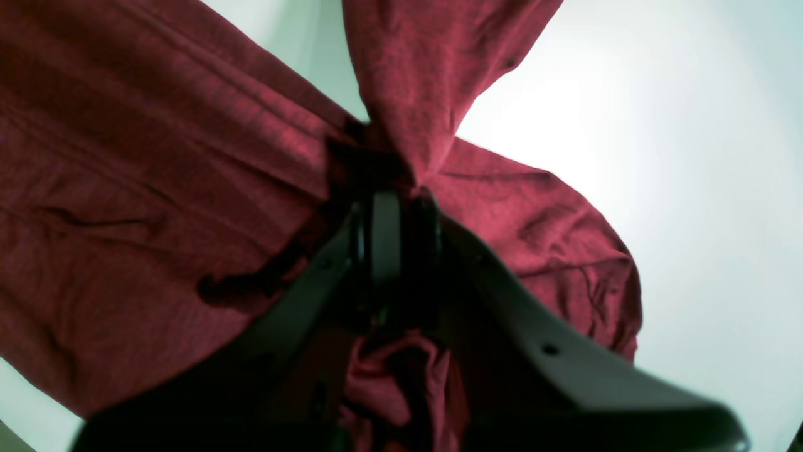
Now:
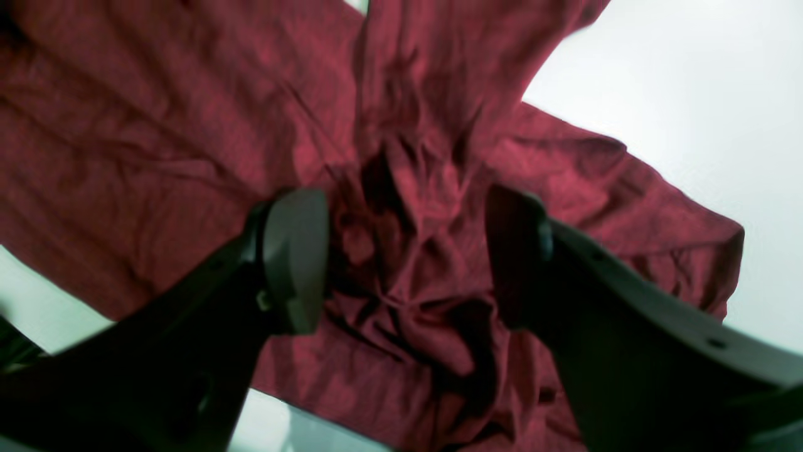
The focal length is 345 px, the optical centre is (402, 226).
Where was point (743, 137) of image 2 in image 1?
[640, 188]
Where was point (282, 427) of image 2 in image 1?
out of view
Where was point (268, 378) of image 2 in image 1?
hidden
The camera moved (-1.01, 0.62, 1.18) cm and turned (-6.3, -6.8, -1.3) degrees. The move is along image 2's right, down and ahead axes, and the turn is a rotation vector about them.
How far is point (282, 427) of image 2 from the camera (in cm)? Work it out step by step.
Same point in image 1: out of view, so can't triangulate
Depth ≈ 19.8 cm
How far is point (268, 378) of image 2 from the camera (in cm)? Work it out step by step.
Same point in image 1: hidden, so can't triangulate
Depth ≈ 19.0 cm
